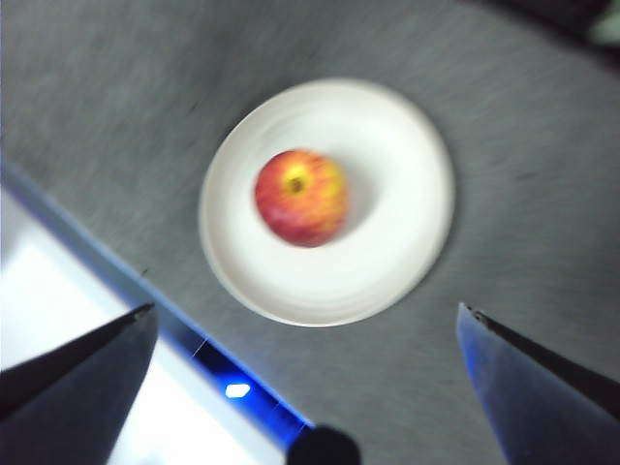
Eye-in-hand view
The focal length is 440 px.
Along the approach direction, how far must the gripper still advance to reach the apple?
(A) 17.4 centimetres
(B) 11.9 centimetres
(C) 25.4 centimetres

A

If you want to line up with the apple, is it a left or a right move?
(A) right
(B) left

B

